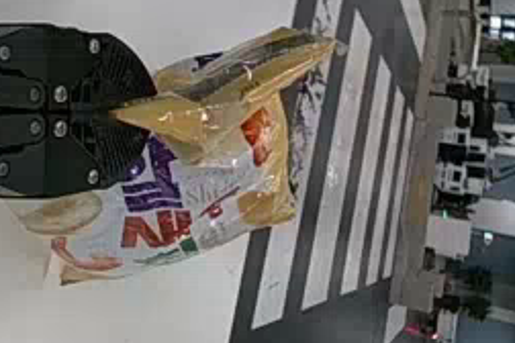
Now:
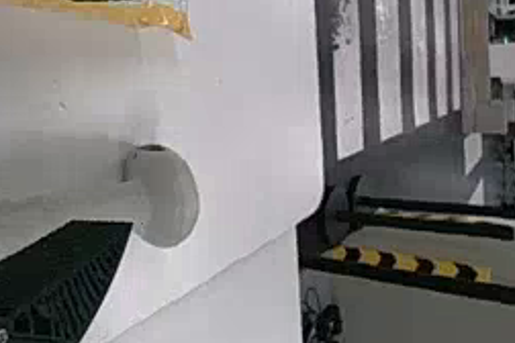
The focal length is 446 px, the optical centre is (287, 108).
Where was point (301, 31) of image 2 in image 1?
[216, 332]
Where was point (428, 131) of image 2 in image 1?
[353, 299]
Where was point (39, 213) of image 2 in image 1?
out of view
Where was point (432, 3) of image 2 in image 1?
[381, 170]
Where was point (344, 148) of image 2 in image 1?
[261, 316]
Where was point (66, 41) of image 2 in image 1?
out of view
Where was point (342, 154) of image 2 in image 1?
[257, 323]
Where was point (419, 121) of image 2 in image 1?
[346, 288]
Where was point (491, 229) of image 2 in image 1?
out of view
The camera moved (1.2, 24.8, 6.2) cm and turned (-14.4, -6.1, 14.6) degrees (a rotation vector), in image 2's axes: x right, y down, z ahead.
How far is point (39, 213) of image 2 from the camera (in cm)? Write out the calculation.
In image 1: out of view, so can't triangulate
Depth ≈ 28.0 cm
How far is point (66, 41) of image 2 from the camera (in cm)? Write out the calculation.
In image 1: out of view, so can't triangulate
Depth ≈ 29.7 cm
